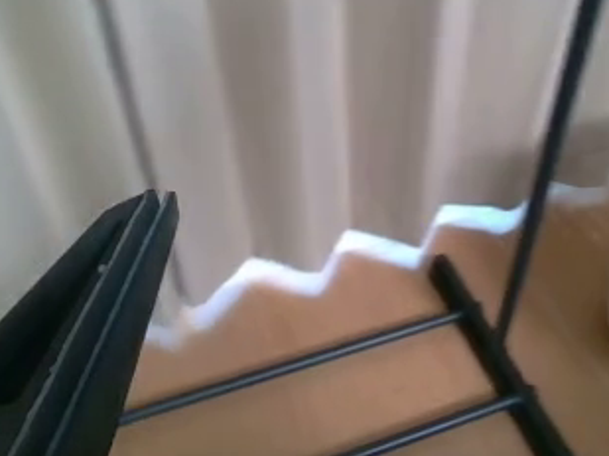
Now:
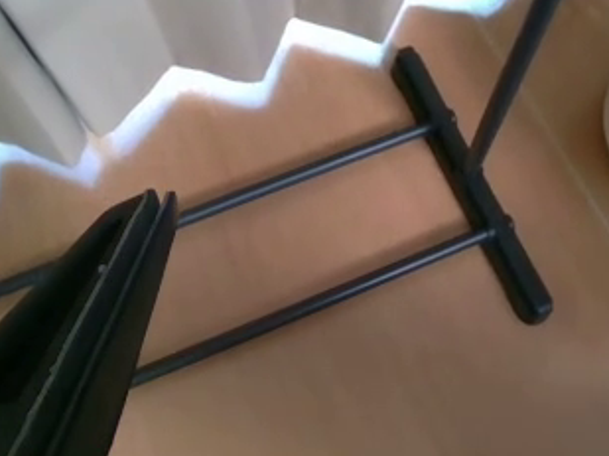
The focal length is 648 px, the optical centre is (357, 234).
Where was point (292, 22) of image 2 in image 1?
[348, 232]
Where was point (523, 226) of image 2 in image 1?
[546, 395]
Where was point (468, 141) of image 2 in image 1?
[492, 323]
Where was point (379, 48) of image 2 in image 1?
[417, 254]
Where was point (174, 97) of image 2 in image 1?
[249, 283]
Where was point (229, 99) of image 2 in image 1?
[293, 287]
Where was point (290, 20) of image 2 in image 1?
[346, 230]
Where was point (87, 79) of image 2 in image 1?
[191, 258]
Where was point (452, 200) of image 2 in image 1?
[482, 374]
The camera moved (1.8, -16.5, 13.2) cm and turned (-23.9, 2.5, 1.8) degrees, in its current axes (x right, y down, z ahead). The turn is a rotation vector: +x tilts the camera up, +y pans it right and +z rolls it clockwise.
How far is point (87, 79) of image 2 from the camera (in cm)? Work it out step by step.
Match in image 1: (191, 258)
Lens distortion: small
With the camera's turn undone = (191, 258) rotated by (23.9, -2.5, -1.8) degrees = (143, -20)
Parallax in y = -20 - 79 = -99 px
Pixels from centre = -20 - 234 = -254 px
Depth = (focal length * move down - pixels from centre * move ahead) / parallax = (648 * (-16.5) - (-254) * 13.2) / (-99) = (-10692 - (-3352.8)) / (-99) = -7339.2 / (-99) = 74.1 cm
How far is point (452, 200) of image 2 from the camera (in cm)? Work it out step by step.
Match in image 1: (482, 374)
Lens distortion: small
With the camera's turn undone = (482, 374) rotated by (23.9, -2.5, -1.8) degrees = (452, 96)
Parallax in y = 96 - 200 = -104 px
Pixels from centre = 96 - 234 = -138 px
Depth = (focal length * move down - pixels from centre * move ahead) / parallax = (648 * (-16.5) - (-138) * 13.2) / (-104) = (-10692 - (-1821.6)) / (-104) = -8870.4 / (-104) = 85.3 cm
